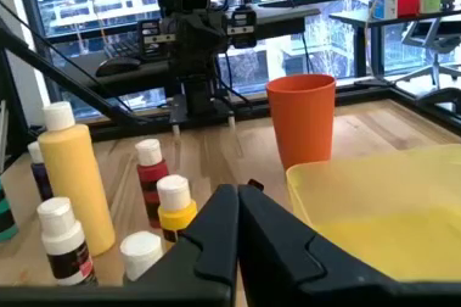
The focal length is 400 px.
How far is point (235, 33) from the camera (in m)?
0.604
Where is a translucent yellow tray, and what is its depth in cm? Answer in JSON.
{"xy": [429, 210], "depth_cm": 40.4}
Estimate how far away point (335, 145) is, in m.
0.600
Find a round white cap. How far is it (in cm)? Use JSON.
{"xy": [142, 245], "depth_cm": 25.1}
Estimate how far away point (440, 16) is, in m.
2.249
